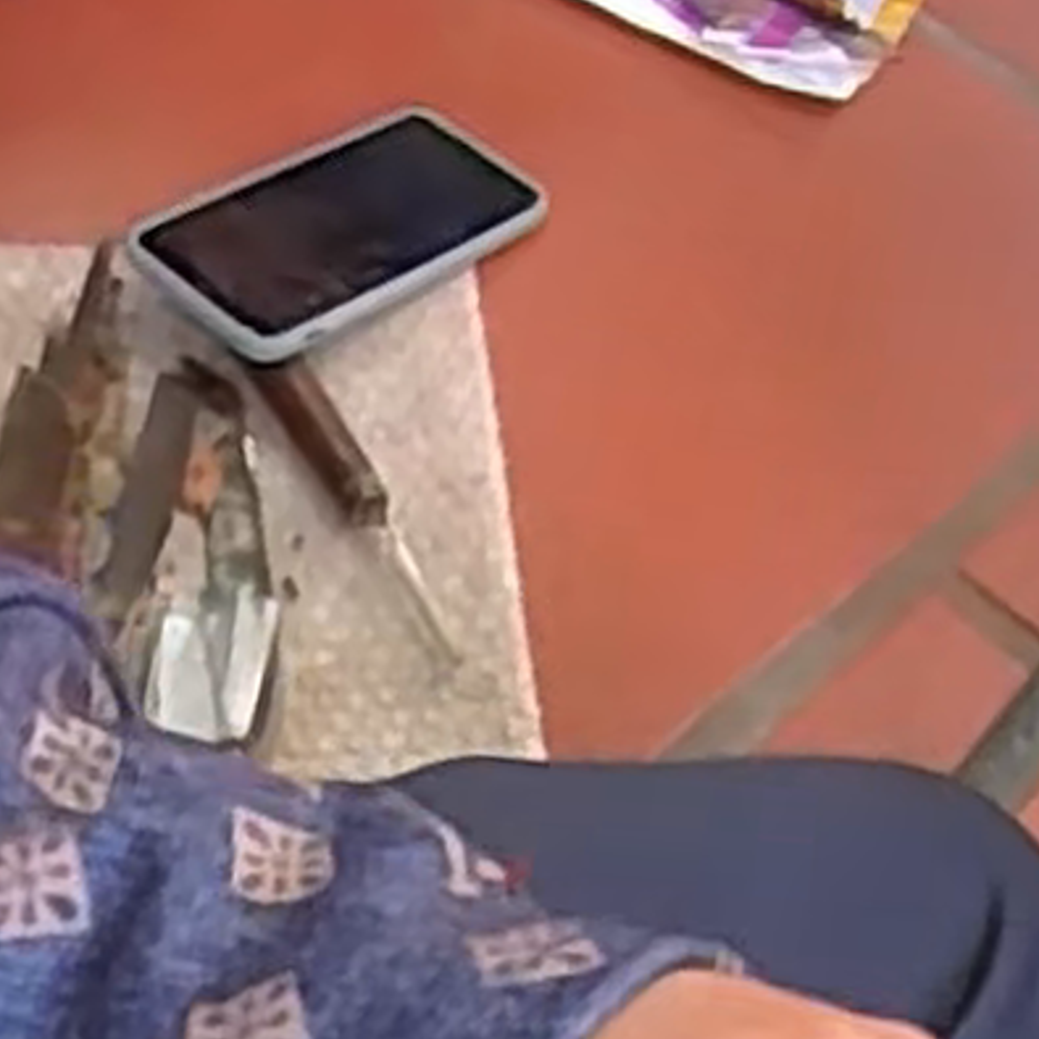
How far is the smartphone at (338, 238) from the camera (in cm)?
80.4
